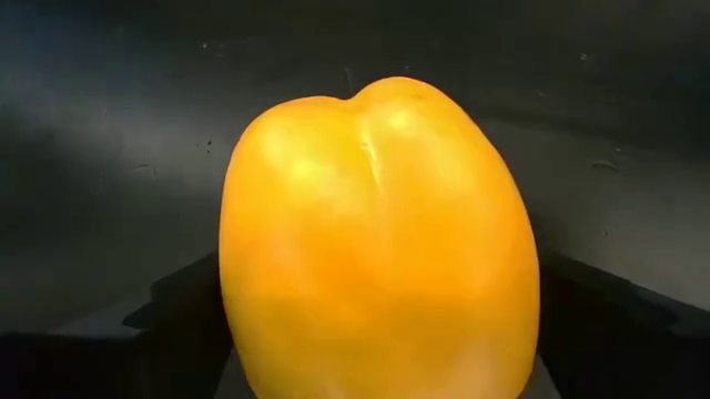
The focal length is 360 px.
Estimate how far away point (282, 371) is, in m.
0.08
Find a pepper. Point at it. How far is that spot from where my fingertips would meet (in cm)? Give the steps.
Where the fingertips would meet: at (389, 261), depth ≈ 10.9 cm
Pepper: at (378, 256), depth ≈ 7.2 cm
Ahead = object depth - fingertip depth = 7.2 - 10.9 = -3.7 cm
Right of the fingertips ≈ -0.6 cm
Down from the fingertips ≈ -0.7 cm
Total distance = √(ahead² + right² + down²) = √((-3.7)² + (-0.6)² + (-0.7)²) = 3.8 cm
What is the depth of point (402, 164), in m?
0.08
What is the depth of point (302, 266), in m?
0.07
